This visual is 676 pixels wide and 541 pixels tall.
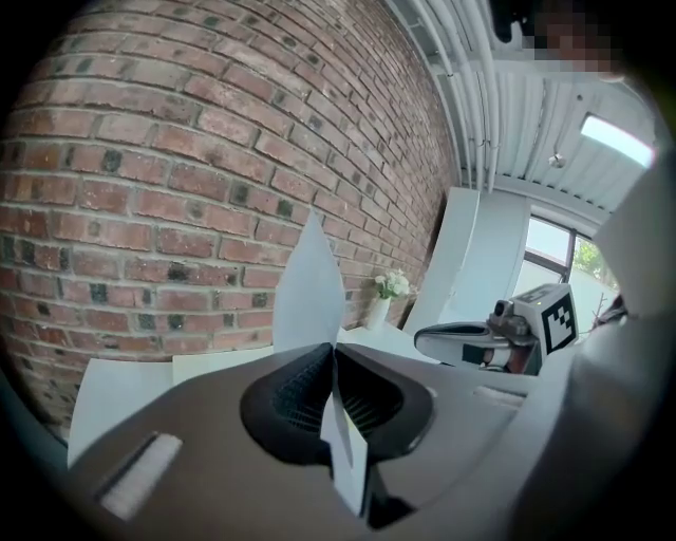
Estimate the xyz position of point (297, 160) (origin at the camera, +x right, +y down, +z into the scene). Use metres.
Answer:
(-0.089, -0.253, 0.324)

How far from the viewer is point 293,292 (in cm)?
12.2

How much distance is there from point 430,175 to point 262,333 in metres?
1.27

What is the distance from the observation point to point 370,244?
2.090ft

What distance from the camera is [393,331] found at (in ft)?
2.76

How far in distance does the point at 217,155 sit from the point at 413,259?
1.18 metres

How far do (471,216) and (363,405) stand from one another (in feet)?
5.12

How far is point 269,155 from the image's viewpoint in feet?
0.92

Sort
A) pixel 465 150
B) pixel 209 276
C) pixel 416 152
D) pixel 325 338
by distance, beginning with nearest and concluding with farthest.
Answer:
1. pixel 325 338
2. pixel 209 276
3. pixel 416 152
4. pixel 465 150

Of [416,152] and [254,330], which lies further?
[416,152]

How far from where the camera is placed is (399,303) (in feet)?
3.95

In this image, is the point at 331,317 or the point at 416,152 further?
the point at 416,152

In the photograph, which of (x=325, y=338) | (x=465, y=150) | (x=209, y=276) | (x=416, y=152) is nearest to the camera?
(x=325, y=338)

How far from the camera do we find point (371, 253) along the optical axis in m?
0.66

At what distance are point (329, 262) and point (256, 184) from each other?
27.9cm

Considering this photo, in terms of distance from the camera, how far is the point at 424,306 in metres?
1.24

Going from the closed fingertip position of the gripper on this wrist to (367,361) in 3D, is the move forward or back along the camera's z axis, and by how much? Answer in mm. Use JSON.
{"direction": "back", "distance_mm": 32}

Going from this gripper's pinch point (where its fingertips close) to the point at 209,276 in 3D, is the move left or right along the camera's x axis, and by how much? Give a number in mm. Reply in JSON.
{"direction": "left", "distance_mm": 267}

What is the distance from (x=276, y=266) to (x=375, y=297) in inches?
23.73

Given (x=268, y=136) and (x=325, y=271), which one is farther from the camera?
(x=268, y=136)

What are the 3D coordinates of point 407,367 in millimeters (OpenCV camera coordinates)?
(35, 49, 67)

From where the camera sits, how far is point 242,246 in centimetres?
31.0

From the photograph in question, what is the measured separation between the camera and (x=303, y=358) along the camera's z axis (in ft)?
0.28

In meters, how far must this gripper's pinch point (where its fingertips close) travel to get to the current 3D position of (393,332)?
0.84

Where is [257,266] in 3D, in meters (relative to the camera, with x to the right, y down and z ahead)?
(-0.182, -0.004, 0.348)

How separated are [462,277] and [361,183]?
2269mm

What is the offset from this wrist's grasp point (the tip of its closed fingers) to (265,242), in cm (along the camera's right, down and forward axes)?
(-16.8, -11.3, 23.4)
